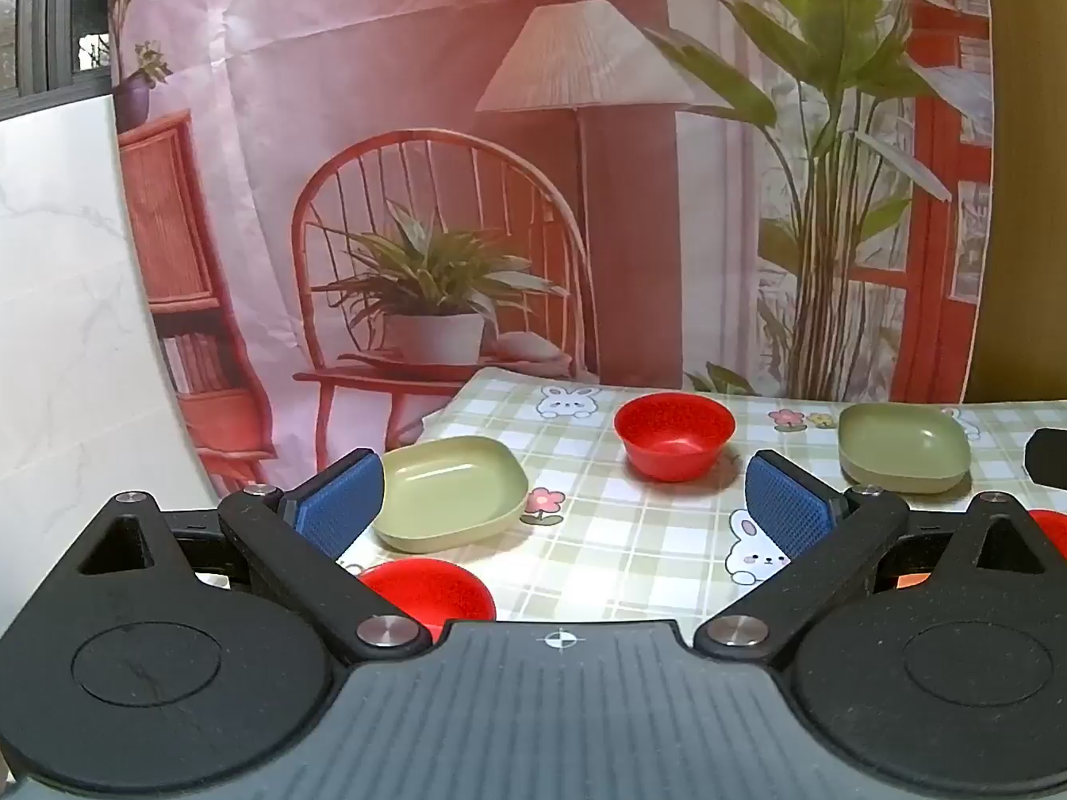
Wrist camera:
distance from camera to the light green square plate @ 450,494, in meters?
~0.546 m
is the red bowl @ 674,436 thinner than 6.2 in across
yes
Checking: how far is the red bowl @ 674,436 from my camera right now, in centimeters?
~61.3 cm
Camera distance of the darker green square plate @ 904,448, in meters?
~0.554 m
